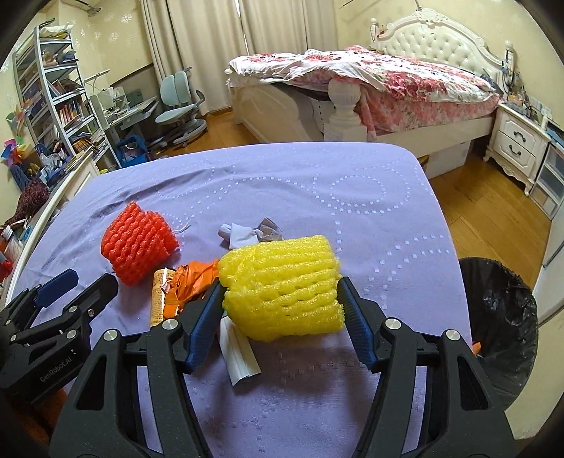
Give a pixel on a crumpled orange wrapper, and its distance along the optical axis in centimetres.
Answer: (x=191, y=282), 12 cm
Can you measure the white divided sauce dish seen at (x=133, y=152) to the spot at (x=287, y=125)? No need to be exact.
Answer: I'd need a view that shows the white divided sauce dish, and this one doesn't.
Pick the farther one: the spot at (x=234, y=367) or the spot at (x=360, y=105).
Answer: The spot at (x=360, y=105)
